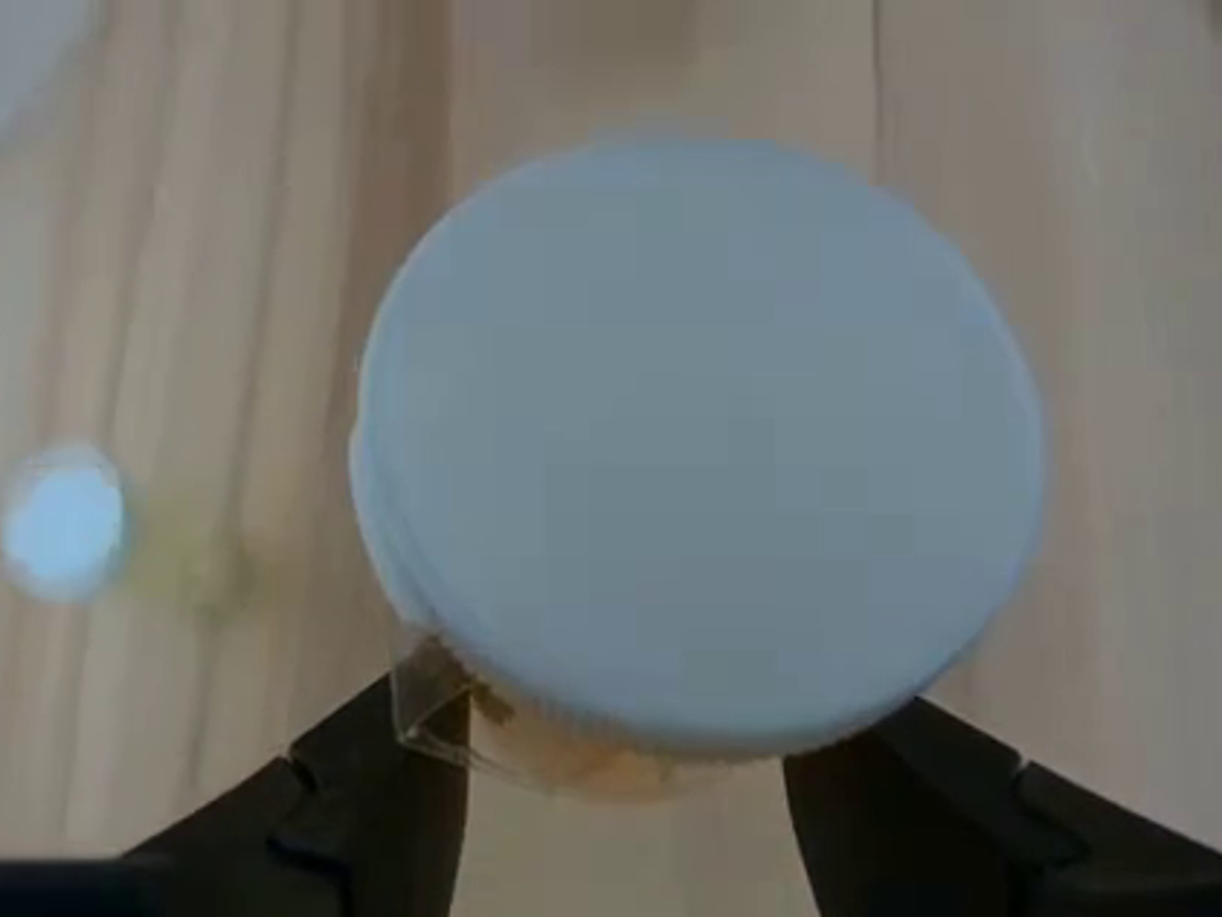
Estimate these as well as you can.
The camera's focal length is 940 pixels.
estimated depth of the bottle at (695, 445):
2.5 in
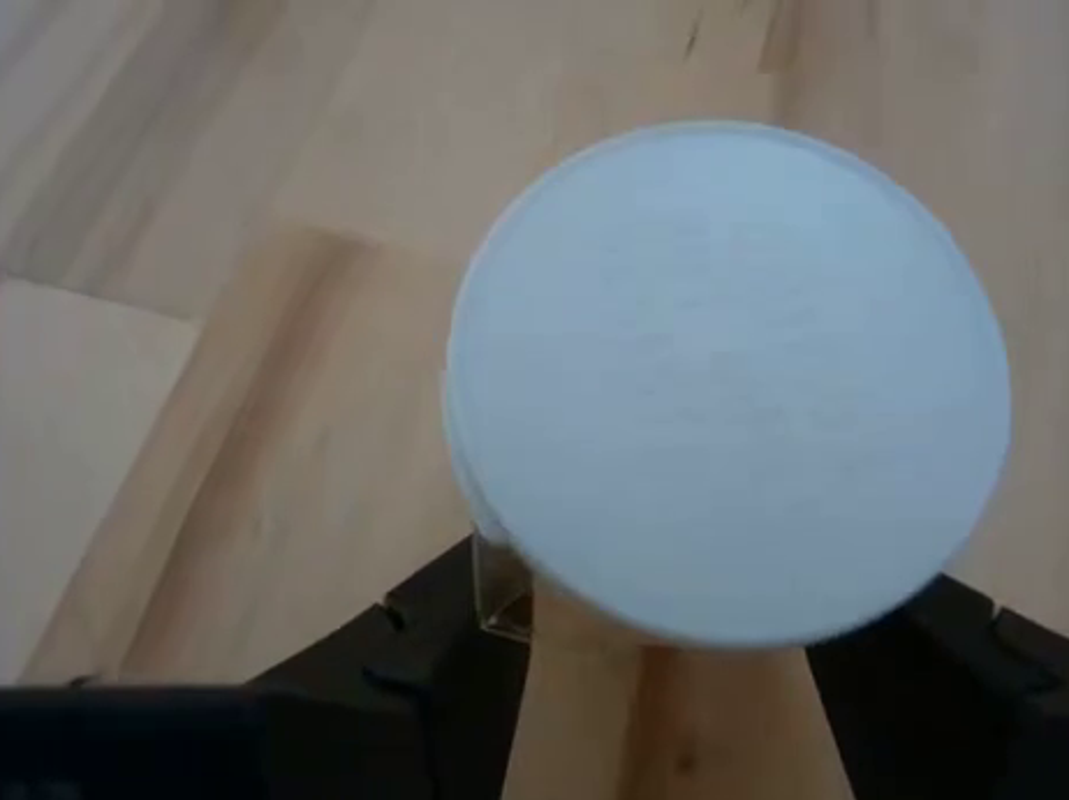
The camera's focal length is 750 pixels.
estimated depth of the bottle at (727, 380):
2.4 in
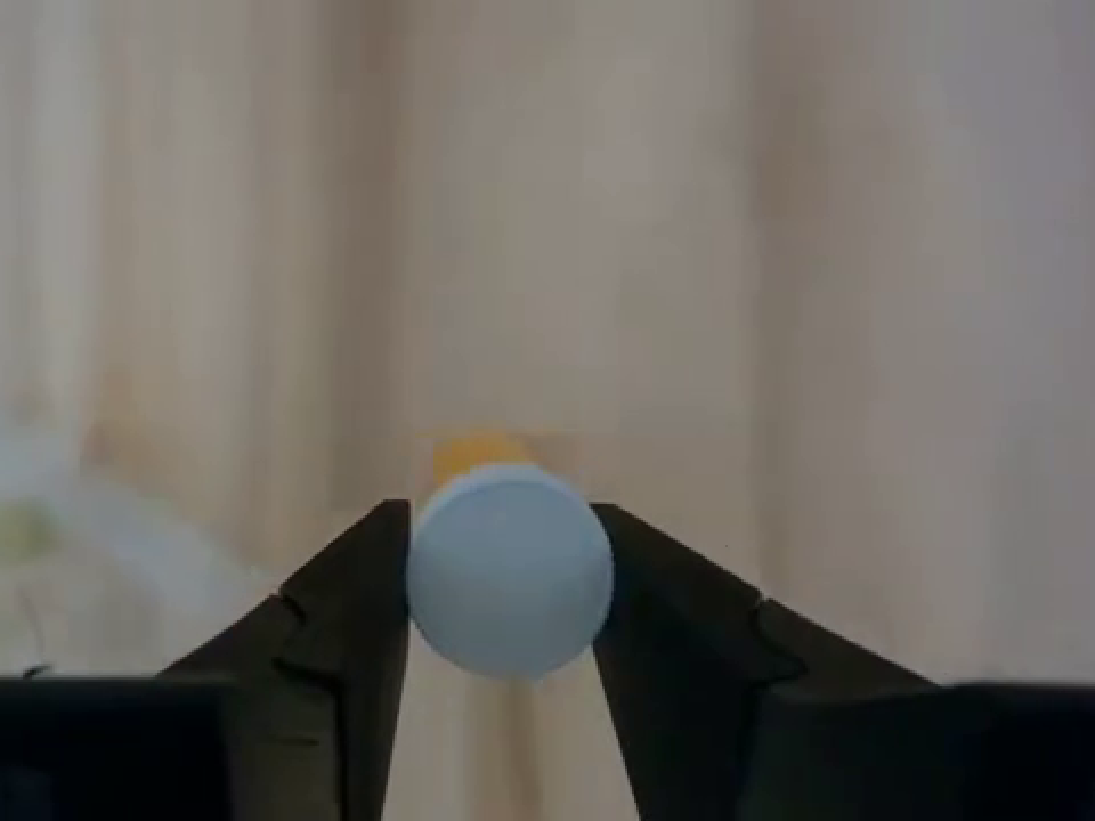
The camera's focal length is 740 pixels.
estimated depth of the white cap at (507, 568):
3.5 in
